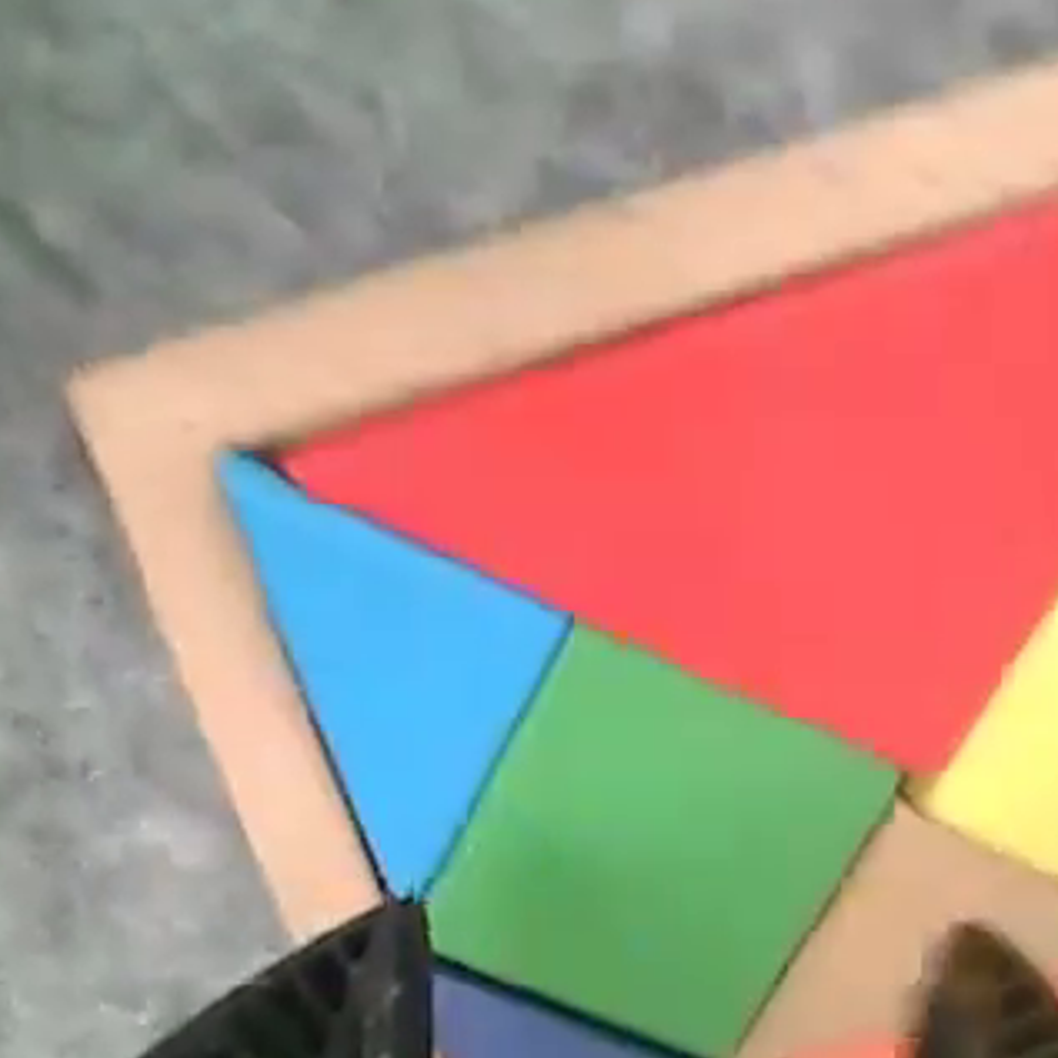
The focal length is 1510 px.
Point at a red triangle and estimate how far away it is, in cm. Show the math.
Position in the image: (829, 485)
Opposite edges: (820, 276), (966, 727)
Apparent size = √((966 - 820)² + (727 - 276)²) = 474 px
True size ≈ 4.3 cm
Distance = focal length × true size / apparent size = 1510 × 4.3 / 474 = 13.7 cm
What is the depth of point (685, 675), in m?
0.14
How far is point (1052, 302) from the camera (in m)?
0.13
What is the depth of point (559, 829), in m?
0.14
